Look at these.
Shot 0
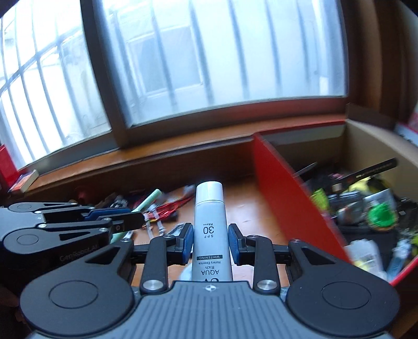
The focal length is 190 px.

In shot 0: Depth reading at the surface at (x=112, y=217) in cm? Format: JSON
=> {"value_cm": 16.2}
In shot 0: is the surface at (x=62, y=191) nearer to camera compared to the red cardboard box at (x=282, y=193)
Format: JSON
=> {"value": false}
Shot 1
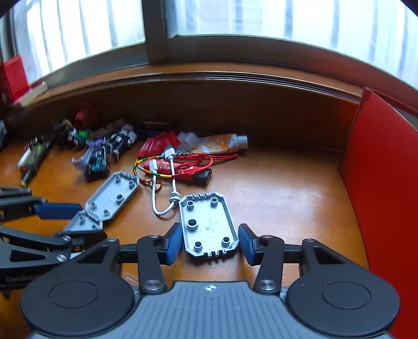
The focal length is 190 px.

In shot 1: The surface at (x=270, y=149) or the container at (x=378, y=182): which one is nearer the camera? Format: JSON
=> {"value": "container at (x=378, y=182)"}
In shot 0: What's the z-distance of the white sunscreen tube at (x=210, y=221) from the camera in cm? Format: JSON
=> {"value_cm": 14.0}
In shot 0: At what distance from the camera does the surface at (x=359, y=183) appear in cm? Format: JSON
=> {"value_cm": 29.1}
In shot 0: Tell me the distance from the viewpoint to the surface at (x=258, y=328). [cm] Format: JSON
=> {"value_cm": 3.9}
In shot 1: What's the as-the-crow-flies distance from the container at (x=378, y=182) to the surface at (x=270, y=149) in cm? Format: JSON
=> {"value_cm": 15.2}
